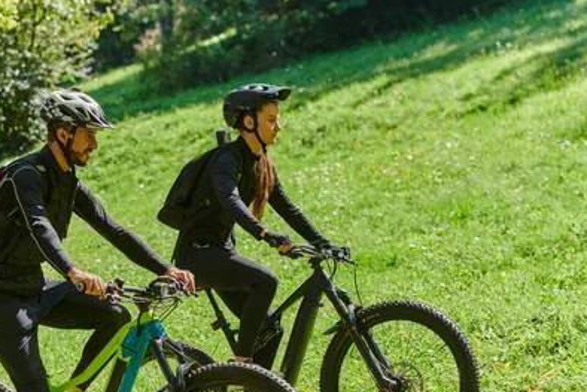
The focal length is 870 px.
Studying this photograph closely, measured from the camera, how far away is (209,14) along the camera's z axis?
1073 inches

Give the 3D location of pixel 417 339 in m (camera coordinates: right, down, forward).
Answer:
(0.67, 0.77, 4.68)

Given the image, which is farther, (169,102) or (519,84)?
(169,102)

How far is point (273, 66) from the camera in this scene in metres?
25.7

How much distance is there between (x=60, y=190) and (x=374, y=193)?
308 inches

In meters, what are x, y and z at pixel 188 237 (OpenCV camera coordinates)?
(-0.63, 0.25, 5.14)

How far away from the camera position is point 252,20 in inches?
1035

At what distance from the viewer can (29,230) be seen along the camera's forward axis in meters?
4.09

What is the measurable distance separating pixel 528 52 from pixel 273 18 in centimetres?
1126

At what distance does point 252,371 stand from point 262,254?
6.65 metres

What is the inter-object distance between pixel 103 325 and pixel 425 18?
23.8m

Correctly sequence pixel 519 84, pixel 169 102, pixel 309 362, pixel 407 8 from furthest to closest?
pixel 407 8 → pixel 169 102 → pixel 519 84 → pixel 309 362

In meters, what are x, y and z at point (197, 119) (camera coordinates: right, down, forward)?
(-2.08, -1.64, 18.72)

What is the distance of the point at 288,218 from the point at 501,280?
9.78 ft

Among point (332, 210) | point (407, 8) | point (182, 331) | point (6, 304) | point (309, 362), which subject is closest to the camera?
point (6, 304)

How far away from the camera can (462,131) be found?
13.8 m

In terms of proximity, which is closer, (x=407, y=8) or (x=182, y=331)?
(x=182, y=331)

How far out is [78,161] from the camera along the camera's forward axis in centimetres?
434

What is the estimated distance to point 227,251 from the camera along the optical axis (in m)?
5.06

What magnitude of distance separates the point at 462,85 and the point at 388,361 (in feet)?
39.9

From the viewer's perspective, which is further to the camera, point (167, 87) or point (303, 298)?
point (167, 87)

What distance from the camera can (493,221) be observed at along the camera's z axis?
9.41 m

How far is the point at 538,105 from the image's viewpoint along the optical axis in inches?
545
